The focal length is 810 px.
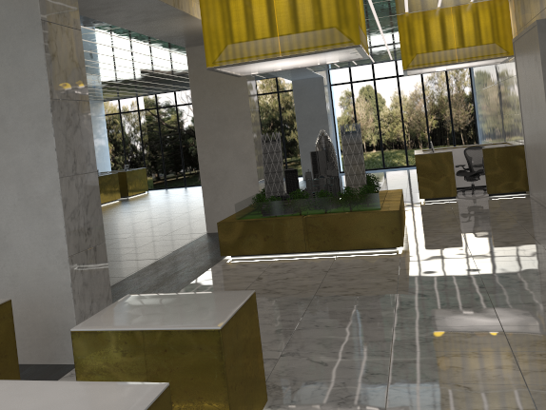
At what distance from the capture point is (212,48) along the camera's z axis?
17.4 metres

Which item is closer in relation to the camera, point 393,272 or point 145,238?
point 393,272

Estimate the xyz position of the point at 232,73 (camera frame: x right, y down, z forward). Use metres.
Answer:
(-0.92, -3.08, 19.52)

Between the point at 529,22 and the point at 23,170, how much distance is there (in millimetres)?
17392

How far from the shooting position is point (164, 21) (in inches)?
702

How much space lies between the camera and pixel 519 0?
25092 millimetres

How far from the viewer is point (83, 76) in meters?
11.0

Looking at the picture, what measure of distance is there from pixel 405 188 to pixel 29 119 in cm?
2494

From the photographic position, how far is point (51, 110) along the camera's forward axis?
982 centimetres

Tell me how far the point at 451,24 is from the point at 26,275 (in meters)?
20.1

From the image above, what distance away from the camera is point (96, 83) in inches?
1451

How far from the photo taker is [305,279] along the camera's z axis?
1519 cm

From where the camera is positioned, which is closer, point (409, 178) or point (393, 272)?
point (393, 272)

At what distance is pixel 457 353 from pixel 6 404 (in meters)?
6.25

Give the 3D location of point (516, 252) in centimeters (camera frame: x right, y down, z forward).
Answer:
(419, 82, 1657)

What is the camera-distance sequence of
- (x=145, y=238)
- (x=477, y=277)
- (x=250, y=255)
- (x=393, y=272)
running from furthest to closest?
(x=145, y=238)
(x=250, y=255)
(x=393, y=272)
(x=477, y=277)

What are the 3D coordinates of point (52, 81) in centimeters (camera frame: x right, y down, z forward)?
(-270, -156, 992)

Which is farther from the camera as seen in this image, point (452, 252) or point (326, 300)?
point (452, 252)

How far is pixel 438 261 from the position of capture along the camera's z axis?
16.2 m

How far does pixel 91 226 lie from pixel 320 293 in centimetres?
441

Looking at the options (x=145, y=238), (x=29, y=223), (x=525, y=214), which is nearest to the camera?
(x=29, y=223)

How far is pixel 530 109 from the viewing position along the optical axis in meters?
24.2

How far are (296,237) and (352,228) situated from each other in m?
1.12
